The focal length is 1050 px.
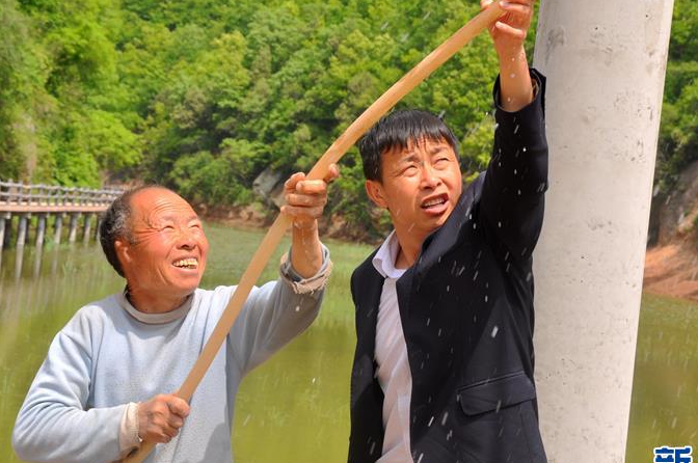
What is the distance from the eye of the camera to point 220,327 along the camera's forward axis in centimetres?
236

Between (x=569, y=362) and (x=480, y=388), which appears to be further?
(x=569, y=362)

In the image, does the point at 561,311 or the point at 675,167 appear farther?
the point at 675,167

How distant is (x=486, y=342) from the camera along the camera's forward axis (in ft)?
7.74

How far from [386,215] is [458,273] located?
1583 inches

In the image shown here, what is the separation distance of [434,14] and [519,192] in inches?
2035

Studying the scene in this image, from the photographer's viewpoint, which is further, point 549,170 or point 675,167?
point 675,167

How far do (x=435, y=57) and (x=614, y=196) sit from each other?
3.49 ft

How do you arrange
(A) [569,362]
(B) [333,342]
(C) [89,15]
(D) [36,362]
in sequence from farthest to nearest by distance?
(C) [89,15] > (B) [333,342] > (D) [36,362] > (A) [569,362]

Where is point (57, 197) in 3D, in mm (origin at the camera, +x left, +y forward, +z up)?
(9099, 32804, 1055)

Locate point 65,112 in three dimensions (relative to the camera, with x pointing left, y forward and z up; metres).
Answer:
(9.73, 36.09, 4.09)

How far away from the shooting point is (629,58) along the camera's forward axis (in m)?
3.02

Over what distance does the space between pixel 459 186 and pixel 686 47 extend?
39.9 m

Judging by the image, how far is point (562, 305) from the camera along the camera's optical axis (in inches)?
121

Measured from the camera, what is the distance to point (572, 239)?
10.1ft

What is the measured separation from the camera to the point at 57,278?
21369mm

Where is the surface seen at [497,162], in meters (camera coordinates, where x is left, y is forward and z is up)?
(-0.32, 2.30, 0.15)

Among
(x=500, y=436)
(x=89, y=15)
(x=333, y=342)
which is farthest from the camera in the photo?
(x=89, y=15)

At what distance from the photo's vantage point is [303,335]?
14671 millimetres

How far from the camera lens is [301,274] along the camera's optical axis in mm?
2460

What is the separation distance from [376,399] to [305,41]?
6597cm

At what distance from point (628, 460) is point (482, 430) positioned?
724cm

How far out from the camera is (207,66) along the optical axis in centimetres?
7071
